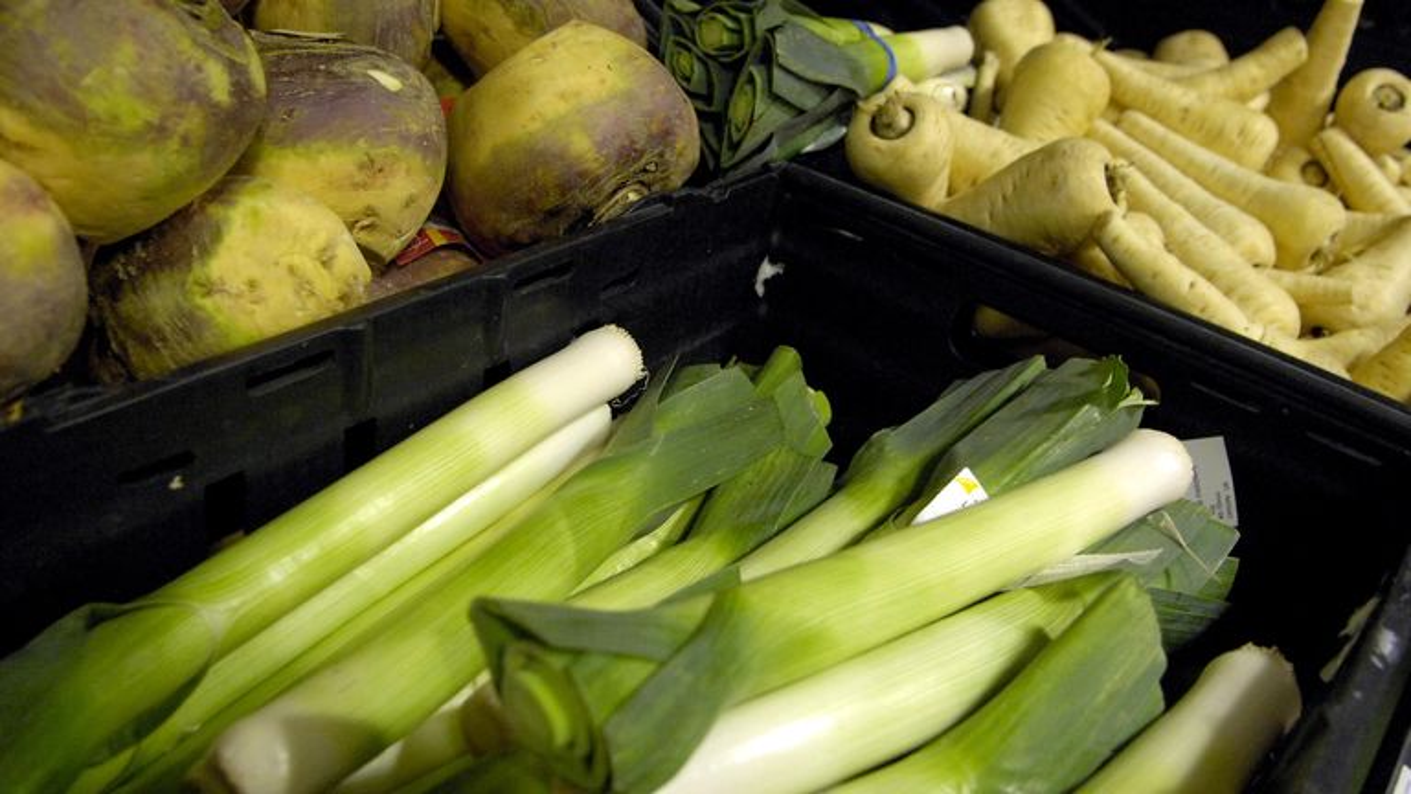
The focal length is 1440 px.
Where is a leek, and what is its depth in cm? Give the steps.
Location: (787, 616)
Opposite edges: (511, 721), (1189, 467)
Span in the image = √((1189 − 511)² + (721 − 467)²) = 724 px
Real span ≈ 24.7 cm
Depth = focal length × real span / span in the image = 1440 × 24.7 / 724 = 49.1 cm
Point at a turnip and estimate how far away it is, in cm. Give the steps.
Location: (225, 276)
Opposite edges: (100, 317), (349, 236)
Span in the image = √((349 − 100)² + (317 − 236)²) = 262 px
Real span ≈ 10.5 cm
Depth = focal length × real span / span in the image = 1440 × 10.5 / 262 = 57.7 cm
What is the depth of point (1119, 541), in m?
0.62
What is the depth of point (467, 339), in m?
0.63
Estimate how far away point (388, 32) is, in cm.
69.1
